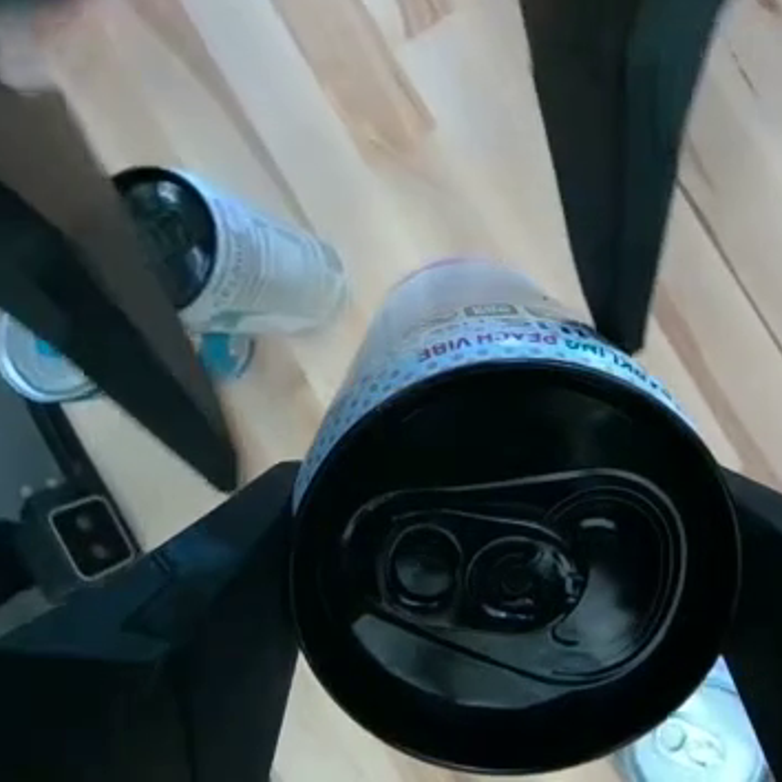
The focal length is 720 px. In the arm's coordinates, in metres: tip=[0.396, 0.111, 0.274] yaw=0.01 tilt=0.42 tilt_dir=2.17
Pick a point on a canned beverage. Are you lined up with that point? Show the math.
Canned beverage: at (500, 537)
Spot straight below the gripper: (522, 503)
Error right in the image ≈ 0.001 m
Error up in the image ≈ 0.000 m
Image right, in the arm's axes = (cos(yaw), sin(yaw)) = (cos(0.01), sin(0.01)) = (1.000, 0.010)
Image up, in the arm's axes = (-sin(yaw), cos(yaw)) = (-0.010, 1.000)
Move = error right × image right + error up × image up = 0.001 × (1.000, 0.010) + 0.000 × (-0.010, 1.000) = (0.001, 0.000) m
Target = tip + move = (0.396, 0.111) + (0.001, 0.000) = (0.397, 0.111) m
Length of the move = √(0.001² + 0.000²) = 0.001 m
Lined up (within 0.02 m)? 0.001 < 0.02, so yes
